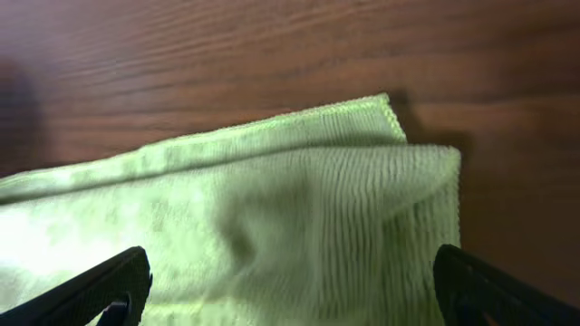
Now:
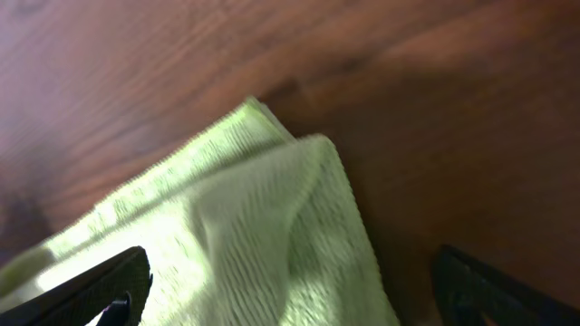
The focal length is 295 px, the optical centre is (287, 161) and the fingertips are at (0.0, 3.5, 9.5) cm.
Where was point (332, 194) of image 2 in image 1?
[438, 207]
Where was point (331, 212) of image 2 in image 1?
[433, 225]
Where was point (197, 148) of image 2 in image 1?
[284, 123]
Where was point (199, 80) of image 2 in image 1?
[306, 59]
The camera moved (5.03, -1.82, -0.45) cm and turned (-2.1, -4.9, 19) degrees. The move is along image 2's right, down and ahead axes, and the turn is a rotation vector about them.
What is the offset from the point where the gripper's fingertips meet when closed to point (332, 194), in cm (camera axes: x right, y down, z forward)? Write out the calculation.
In image 1: (438, 207)
Lens distortion: small
Corrected for the turn = (438, 207) rotated by (2.1, 4.9, -19) degrees = (476, 140)
Disparity in x = 476 − 332 = 144 px
Pixels from centre = 476 − 287 = 189 px
Depth = (focal length × move right − pixels from centre × move ahead) ÷ disparity = (295 × 5.03 − 189 × (-0.45)) ÷ 144 = (1483.85 − (-85.05)) ÷ 144 = 1568.9 ÷ 144 = 10.9 cm
Right of the camera = (x − centre x) × depth ÷ focal length = (332 − 287) × 10.9 ÷ 295 = 1.7 cm
Down from the camera = (y − centre y) × depth ÷ focal length = (194 − 161) × 10.9 ÷ 295 = 1.2 cm
From the fingertips = (right, down, depth) − fingertips = (1.7, 1.2, 10.9) − (0.0, 3.5, 9.5) = (1.7, -2.3, 1.4) cm
Would the fingertips close on that exact spot? no
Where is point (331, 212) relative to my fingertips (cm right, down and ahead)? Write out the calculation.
In image 1: (433, 225)
Lens distortion: small
Corrected for the turn = (433, 225) rotated by (2.1, 4.9, -19) degrees = (477, 159)
Disparity in x = 477 − 331 = 146 px
Pixels from centre = 477 − 287 = 190 px
Depth = (focal length × move right − pixels from centre × move ahead) ÷ disparity = (295 × 5.03 − 190 × (-0.45)) ÷ 146 = (1483.85 − (-85.5)) ÷ 146 = 1569.35 ÷ 146 = 10.7 cm
Right of the camera = (x − centre x) × depth ÷ focal length = (331 − 287) × 10.7 ÷ 295 = 1.6 cm
Down from the camera = (y − centre y) × depth ÷ focal length = (212 − 161) × 10.7 ÷ 295 = 1.8 cm
From the fingertips = (right, down, depth) − fingertips = (1.6, 1.8, 10.7) − (0.0, 3.5, 9.5) = (1.6, -1.7, 1.2) cm
Would the fingertips close on that exact spot? no
